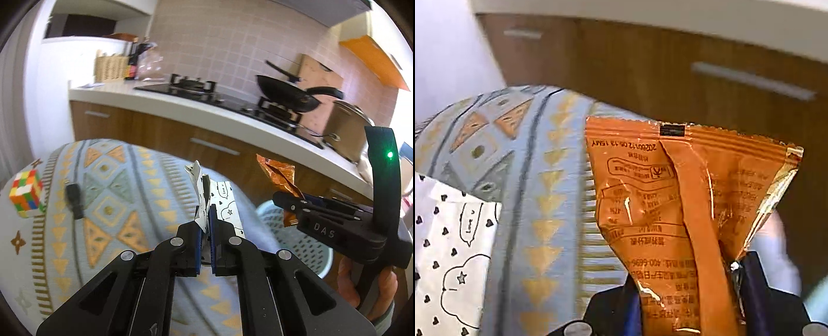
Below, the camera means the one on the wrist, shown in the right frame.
<question>how far away is the point at (490, 295) from the point at (722, 46)
Give it in centimeters. Roughly is fine.</question>
<answer>The distance is about 33 cm.</answer>
<question>Say the depth of the point at (490, 295). Give it in centimeters. Roughly is fine.</question>
<answer>Its depth is about 25 cm.</answer>
<question>Please compare the point at (708, 171) and the point at (761, 40) and say which is nearer to the camera.</question>
<answer>The point at (708, 171) is closer to the camera.</answer>
<question>Give me the range from the camera to the point at (473, 292). Give it in centimeters. Roughly is fine.</question>
<answer>Around 25 cm.</answer>
<question>Where along the depth axis is the point at (774, 292), counting from the camera? Give it in centimeters. Roughly is fine.</question>
<answer>Maybe 9 cm.</answer>
<question>What's the 3D distance the point at (473, 292) to the point at (761, 40)? Give it in centimeters. Roughly is fine.</question>
<answer>It comes to 34 cm.</answer>
